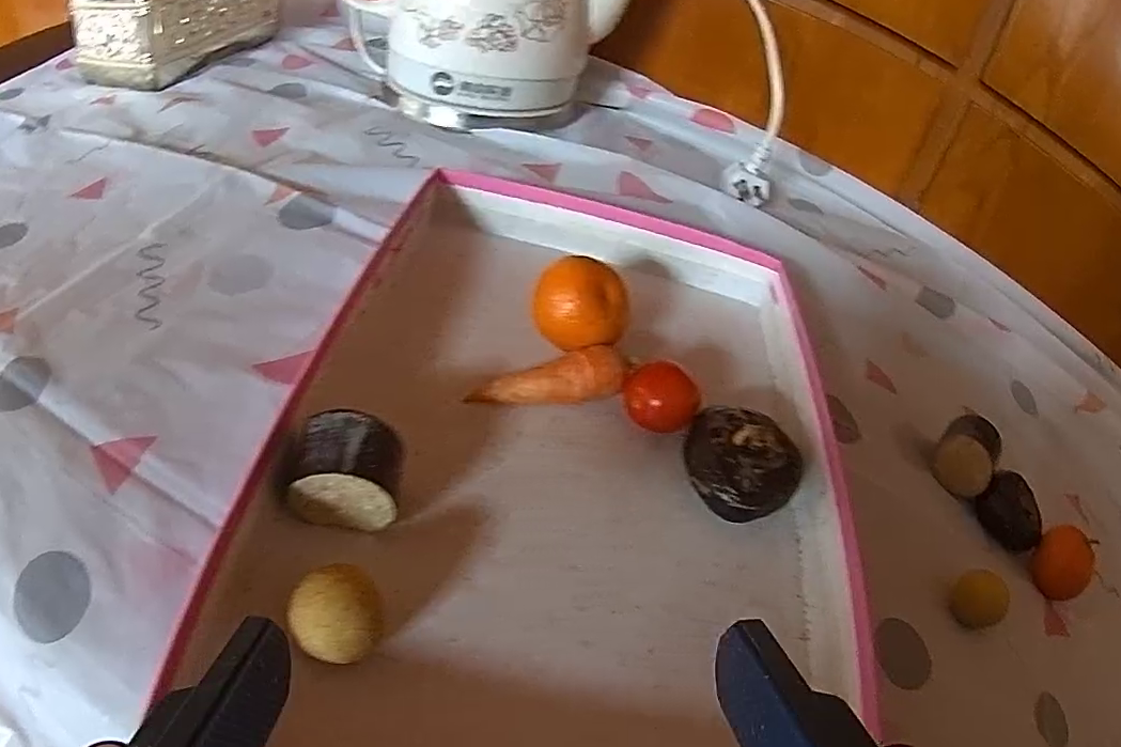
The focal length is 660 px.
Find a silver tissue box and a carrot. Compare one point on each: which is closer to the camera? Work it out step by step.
Silver tissue box: pixel (153, 22), depth ~ 38.5 cm
Carrot: pixel (587, 374), depth ~ 24.1 cm
Depths: 24.1 < 38.5
Closer: carrot
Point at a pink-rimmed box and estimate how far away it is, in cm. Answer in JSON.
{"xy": [533, 746], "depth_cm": 16.6}
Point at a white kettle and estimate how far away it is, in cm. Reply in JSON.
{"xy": [497, 8], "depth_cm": 35.8}
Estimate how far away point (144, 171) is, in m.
0.333
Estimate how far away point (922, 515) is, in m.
0.259
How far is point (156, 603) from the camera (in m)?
0.173
